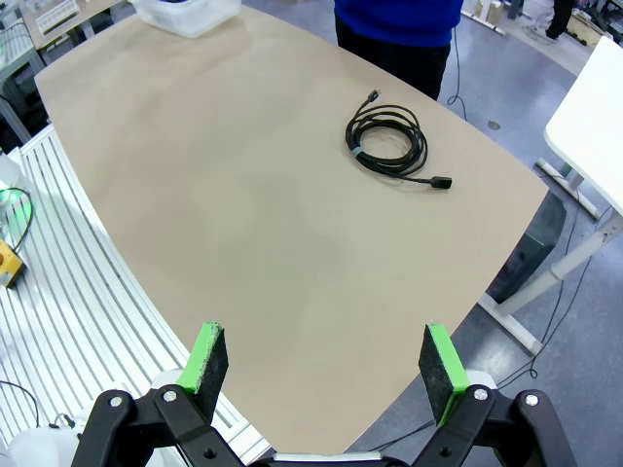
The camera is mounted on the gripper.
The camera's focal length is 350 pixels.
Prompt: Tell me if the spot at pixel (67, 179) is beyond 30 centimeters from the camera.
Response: Yes.

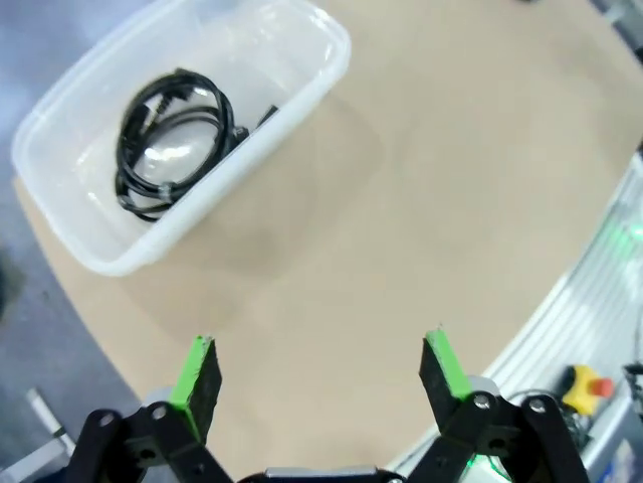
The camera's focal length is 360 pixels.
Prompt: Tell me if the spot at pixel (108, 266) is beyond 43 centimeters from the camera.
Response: No.

